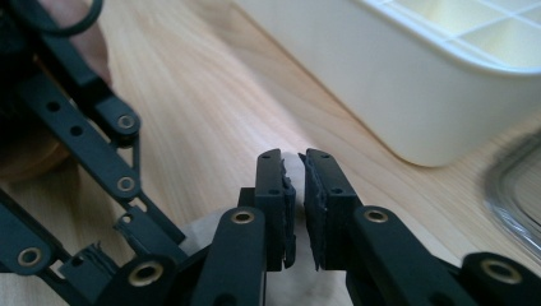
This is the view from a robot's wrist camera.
Looking at the spot at pixel column 222, row 236 and the spot at pixel column 139, row 33, what sits nearer the lens is the spot at pixel column 222, row 236.
Looking at the spot at pixel column 334, row 142 and the spot at pixel column 324, row 227, what sits nearer the lens is the spot at pixel column 324, row 227.
Looking at the spot at pixel column 225, row 149 and the spot at pixel column 393, row 250, what sits nearer the lens is the spot at pixel column 393, row 250.
The spot at pixel column 479, row 177 is at a depth of 17 centimetres.
The 3D distance between the spot at pixel column 225, row 149 and the spot at pixel column 479, row 177 comes to 16 centimetres.
